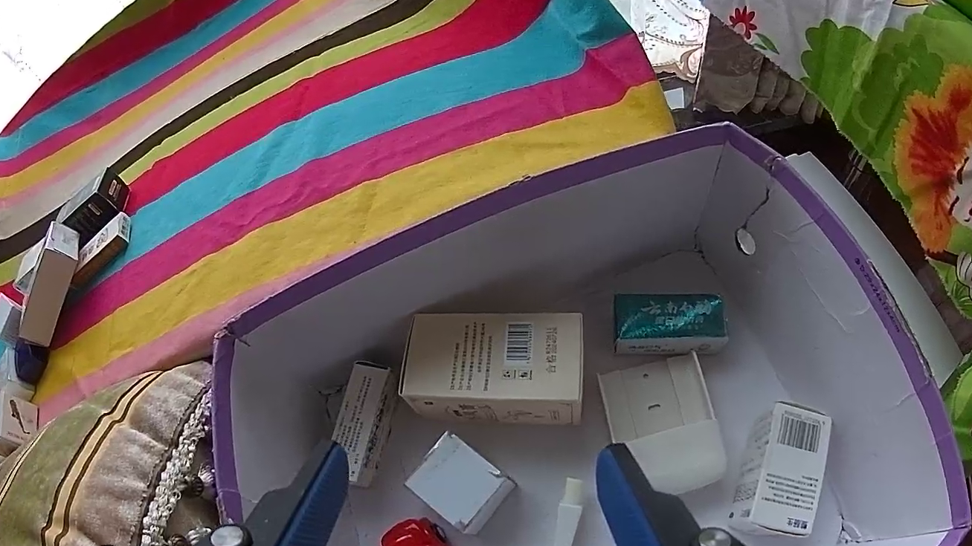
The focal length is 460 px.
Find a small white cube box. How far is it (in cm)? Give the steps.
Pixel: (458, 489)
Edges: (436, 513), (482, 456)
Apparent size = √((482 - 436)² + (513 - 456)²) = 73 px
True size ≈ 3.9 cm
Depth = focal length × true size / apparent size = 460 × 3.9 / 73 = 24.6 cm
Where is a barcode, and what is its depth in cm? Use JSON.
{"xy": [518, 342], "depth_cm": 24.1}
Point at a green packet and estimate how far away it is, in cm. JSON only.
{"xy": [671, 322], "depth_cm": 25.0}
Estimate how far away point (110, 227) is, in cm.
28.8
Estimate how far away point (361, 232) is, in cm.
23.1
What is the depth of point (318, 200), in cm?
25.1
